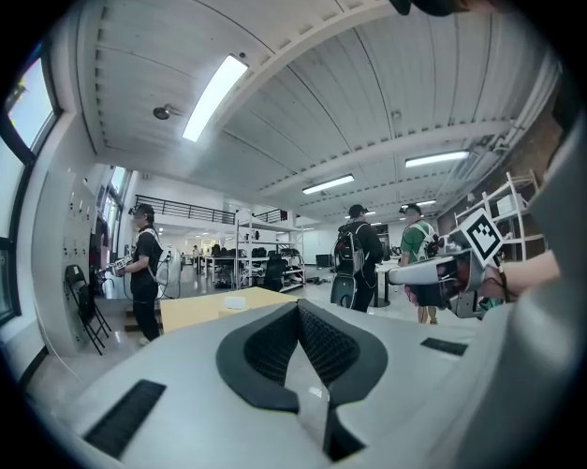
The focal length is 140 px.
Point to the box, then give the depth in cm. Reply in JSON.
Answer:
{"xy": [237, 302], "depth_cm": 73.1}

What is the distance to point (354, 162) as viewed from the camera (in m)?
2.216

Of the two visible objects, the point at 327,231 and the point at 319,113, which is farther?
the point at 327,231

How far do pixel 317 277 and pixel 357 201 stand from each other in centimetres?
301.9

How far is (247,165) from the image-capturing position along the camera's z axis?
8.226 ft

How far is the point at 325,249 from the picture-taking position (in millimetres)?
5979

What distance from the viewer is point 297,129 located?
67.33 inches

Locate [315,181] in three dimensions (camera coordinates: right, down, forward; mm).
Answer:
(535, -1276, 3226)

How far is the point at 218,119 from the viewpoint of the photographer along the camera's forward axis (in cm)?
127.4

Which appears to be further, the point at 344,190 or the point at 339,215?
the point at 339,215

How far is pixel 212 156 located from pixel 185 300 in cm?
233.5

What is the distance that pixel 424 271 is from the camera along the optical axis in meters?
0.151

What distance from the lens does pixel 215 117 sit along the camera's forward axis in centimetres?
134.3

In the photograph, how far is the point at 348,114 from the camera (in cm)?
141.1

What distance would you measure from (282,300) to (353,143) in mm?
2436

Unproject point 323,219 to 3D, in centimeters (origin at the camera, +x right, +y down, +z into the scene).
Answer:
(114.9, -57.7, 533.2)

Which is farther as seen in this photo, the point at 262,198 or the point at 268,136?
the point at 262,198

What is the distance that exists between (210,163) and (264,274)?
2538 mm
